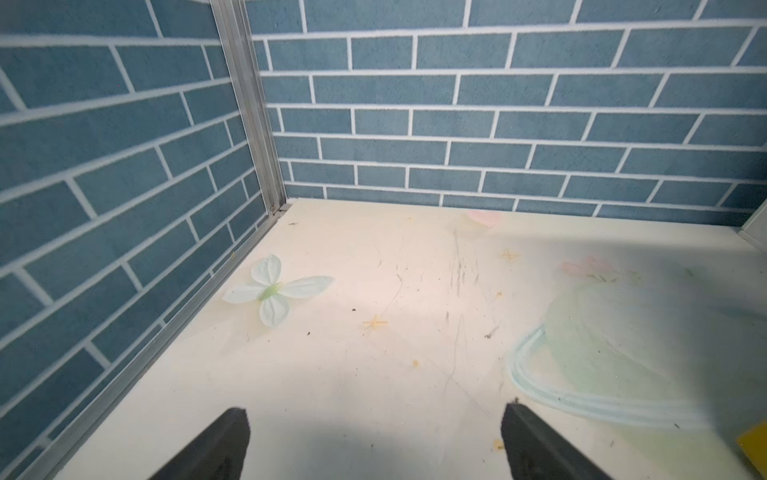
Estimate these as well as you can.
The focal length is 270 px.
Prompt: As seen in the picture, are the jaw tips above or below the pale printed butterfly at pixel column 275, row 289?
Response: Below

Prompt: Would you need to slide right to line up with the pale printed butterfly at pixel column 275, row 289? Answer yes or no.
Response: No

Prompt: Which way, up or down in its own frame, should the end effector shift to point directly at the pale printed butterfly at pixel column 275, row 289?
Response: Down

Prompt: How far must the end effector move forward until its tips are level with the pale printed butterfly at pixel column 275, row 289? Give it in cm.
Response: 19.1 centimeters

